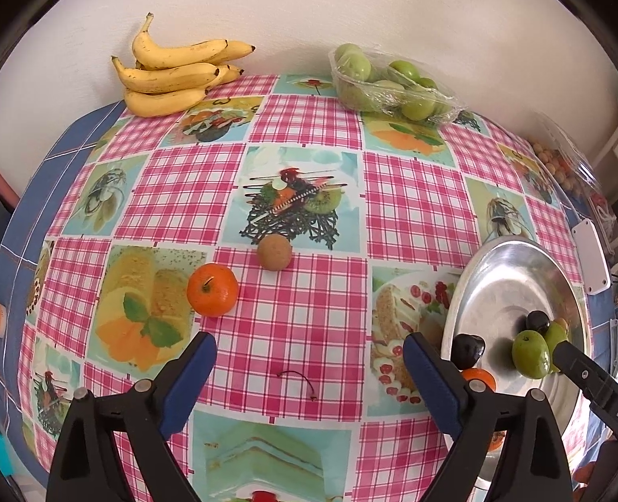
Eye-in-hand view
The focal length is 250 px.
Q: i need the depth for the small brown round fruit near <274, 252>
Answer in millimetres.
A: 172 millimeters.
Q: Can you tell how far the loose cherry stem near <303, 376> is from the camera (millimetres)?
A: 153 millimeters.
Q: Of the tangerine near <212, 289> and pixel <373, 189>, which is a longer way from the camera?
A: Pixel <373, 189>.
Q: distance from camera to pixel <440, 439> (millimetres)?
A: 128 millimeters.
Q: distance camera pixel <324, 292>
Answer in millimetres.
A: 181 millimeters.
